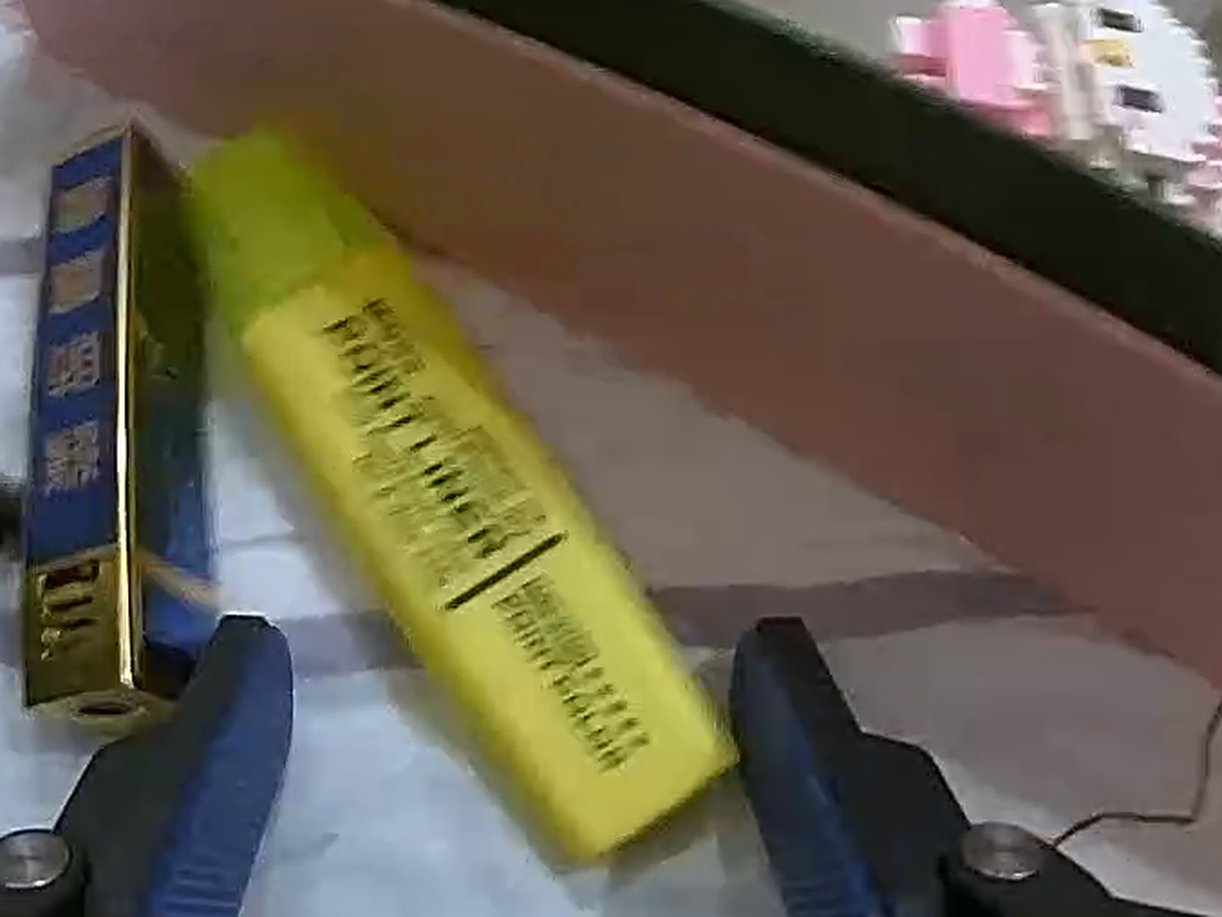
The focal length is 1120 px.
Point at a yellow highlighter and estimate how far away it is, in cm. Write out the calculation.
Location: (501, 576)
Edge pixels: (351, 543), (523, 425)
Span in the image = sqrt((523 - 351)**2 + (543 - 425)**2) = 209 px
Real span ~ 2.3 cm
Depth = focal length * real span / span in the image = 1120 * 2.3 / 209 = 12.3 cm
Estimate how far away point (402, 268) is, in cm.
13.5
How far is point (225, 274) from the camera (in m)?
0.141
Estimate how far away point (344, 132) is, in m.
0.142
